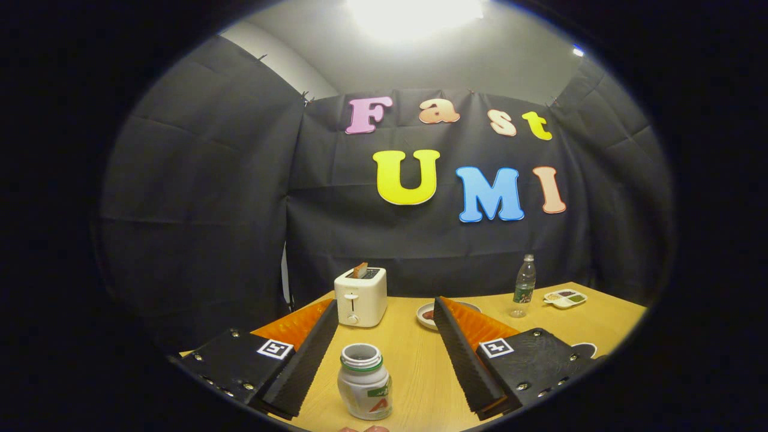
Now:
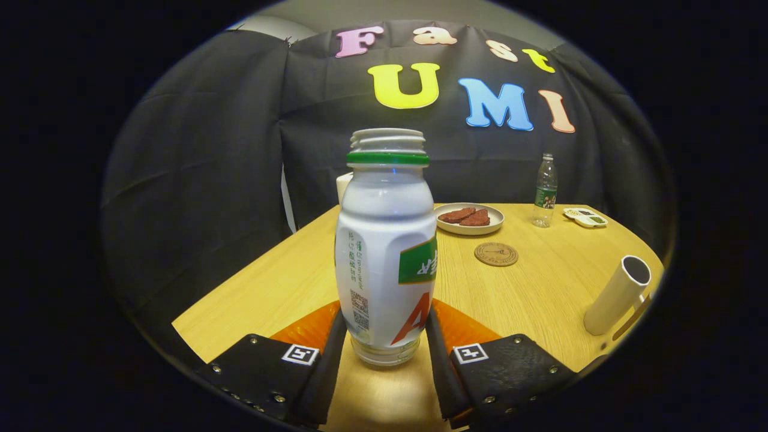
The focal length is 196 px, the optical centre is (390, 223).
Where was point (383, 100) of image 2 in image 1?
[384, 194]
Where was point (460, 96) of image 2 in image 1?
[456, 190]
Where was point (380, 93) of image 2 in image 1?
[382, 185]
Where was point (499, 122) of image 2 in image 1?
[491, 215]
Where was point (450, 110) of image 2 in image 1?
[446, 206]
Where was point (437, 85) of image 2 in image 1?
[436, 177]
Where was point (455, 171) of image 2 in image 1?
[444, 266]
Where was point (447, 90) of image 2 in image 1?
[444, 182]
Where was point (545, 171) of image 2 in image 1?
[524, 272]
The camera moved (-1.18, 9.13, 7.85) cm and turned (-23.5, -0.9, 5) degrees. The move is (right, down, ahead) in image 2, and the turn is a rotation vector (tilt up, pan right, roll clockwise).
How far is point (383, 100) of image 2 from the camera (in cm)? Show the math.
Match in image 1: (384, 194)
Lens distortion: too large to triangulate
Estimated depth ≈ 63.0 cm
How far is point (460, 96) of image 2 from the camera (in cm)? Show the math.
Match in image 1: (456, 190)
Lens distortion: too large to triangulate
Estimated depth ≈ 59.7 cm
